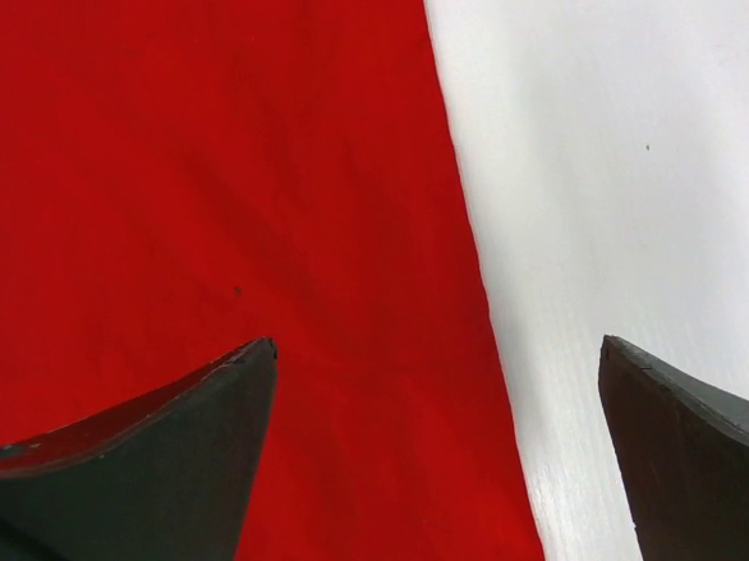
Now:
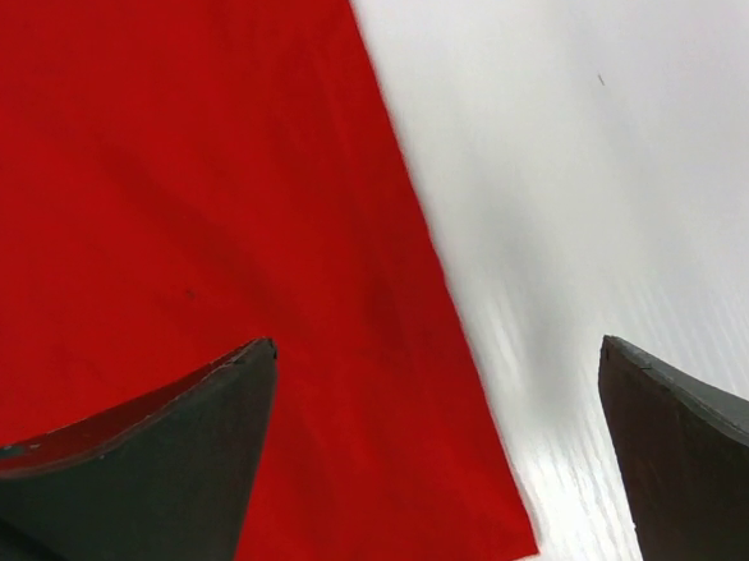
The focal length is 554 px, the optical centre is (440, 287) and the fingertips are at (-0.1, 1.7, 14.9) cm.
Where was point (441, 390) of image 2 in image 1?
[469, 402]
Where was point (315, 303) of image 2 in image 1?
[358, 311]
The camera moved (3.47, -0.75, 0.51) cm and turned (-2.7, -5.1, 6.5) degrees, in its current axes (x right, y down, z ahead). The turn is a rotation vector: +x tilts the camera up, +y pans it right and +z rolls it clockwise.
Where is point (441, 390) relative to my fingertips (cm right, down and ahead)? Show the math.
Match in image 1: (469, 402)
Lens distortion: small
With the camera's turn undone = (469, 402) rotated by (2.7, 5.1, -6.5) degrees = (530, 369)
Shift in x = 530 - 441 = 89 px
Pixels from centre = 530 - 440 = 90 px
Depth = (focal length * move right - pixels from centre * move ahead) / shift = (554 * 3.47 - 90 * 0.51) / 89 = (1922.38 - 45.9) / 89 = 1876.48 / 89 = 21.1 cm
Right of the camera = (x - centre x) * depth / focal length = (441 - 440) * 21.1 / 554 = 0.0 cm
Down from the camera = (y - centre y) * depth / focal length = (390 - 287) * 21.1 / 554 = 3.9 cm
From the fingertips = (right, down, depth) - fingertips = (0.0, 3.9, 21.1) - (-0.1, 1.7, 14.9) = (0.1, 2.2, 6.2) cm
Between the fingers? no
